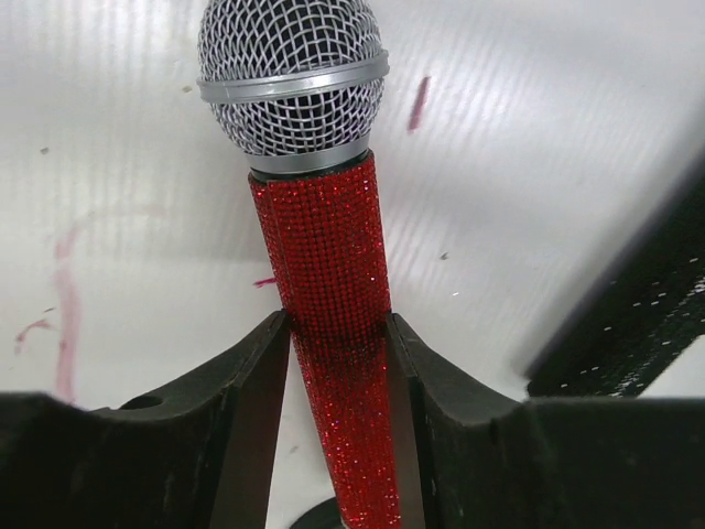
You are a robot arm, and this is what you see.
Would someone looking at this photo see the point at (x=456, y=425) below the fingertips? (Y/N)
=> Y
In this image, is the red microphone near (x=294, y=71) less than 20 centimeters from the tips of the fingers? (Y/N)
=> Y
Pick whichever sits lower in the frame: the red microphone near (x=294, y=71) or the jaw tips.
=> the jaw tips
